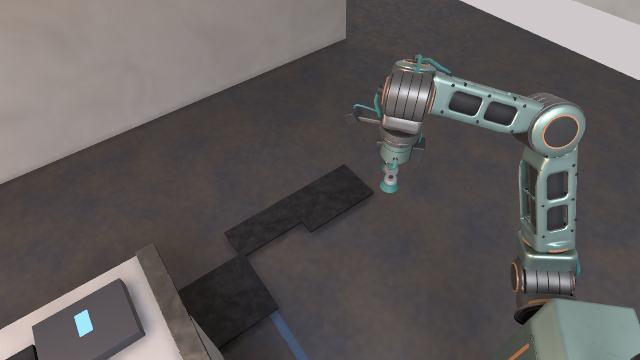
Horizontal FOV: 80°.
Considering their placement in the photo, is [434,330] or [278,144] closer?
[434,330]

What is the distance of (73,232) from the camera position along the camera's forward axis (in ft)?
8.314

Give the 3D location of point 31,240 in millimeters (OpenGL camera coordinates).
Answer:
(-1905, -400, -2506)

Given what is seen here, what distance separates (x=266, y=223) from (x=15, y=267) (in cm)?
158.6

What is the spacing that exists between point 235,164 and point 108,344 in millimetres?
1827

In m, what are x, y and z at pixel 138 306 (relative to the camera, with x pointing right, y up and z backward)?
(-0.615, -0.429, -1.286)

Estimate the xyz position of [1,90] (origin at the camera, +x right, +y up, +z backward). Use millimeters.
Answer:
(-2085, 586, -2484)

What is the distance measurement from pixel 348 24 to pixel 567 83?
7.279 feet

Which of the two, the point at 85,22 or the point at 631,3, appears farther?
the point at 631,3

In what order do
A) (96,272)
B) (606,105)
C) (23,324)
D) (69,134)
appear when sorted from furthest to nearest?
(606,105) > (69,134) > (96,272) > (23,324)

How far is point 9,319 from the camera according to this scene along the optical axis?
2.164m

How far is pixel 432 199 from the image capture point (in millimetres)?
2591

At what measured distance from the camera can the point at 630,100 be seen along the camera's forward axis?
317.0 centimetres

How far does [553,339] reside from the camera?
0.677 meters

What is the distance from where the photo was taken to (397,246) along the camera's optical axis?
93.21 inches

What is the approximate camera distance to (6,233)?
2.551m

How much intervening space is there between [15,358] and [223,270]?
1152mm

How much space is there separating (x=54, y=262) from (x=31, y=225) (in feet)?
1.339

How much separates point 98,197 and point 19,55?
1023 mm

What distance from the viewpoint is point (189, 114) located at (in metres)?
3.284

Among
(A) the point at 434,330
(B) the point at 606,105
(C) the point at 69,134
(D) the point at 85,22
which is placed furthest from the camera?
(B) the point at 606,105

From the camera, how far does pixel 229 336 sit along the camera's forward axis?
201.4 cm

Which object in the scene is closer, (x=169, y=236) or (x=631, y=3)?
(x=169, y=236)
